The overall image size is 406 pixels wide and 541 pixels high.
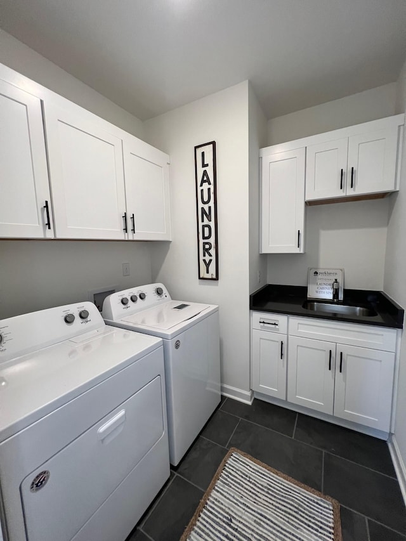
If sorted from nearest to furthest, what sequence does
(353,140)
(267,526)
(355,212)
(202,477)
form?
(267,526), (202,477), (353,140), (355,212)

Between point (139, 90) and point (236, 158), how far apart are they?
99cm

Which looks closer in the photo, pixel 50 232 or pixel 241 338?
pixel 50 232

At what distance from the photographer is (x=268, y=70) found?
62.1 inches

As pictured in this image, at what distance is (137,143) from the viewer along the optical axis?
5.59ft

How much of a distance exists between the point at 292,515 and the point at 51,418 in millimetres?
1299

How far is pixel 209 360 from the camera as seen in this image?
1.69m

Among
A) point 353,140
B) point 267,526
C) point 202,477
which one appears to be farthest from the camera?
point 353,140

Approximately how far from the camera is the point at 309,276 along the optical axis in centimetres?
212

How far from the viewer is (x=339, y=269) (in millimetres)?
2006

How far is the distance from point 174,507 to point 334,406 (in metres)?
1.26

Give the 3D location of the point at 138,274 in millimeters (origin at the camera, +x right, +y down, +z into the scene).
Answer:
(-669, 46, 2221)

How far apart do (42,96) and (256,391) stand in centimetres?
252

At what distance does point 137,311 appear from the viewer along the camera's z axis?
1726mm

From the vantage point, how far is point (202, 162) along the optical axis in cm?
188

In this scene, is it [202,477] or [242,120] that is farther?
[242,120]

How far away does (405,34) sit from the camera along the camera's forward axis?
1.31m

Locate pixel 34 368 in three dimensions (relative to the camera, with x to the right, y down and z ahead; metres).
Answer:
(-0.76, 0.44, 0.96)

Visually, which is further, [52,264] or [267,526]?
[52,264]

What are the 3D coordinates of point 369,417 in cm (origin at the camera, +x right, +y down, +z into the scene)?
(117, 103, 150)

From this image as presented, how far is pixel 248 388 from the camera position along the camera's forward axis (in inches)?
76.0

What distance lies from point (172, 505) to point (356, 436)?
134 cm

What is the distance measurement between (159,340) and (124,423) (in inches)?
15.7
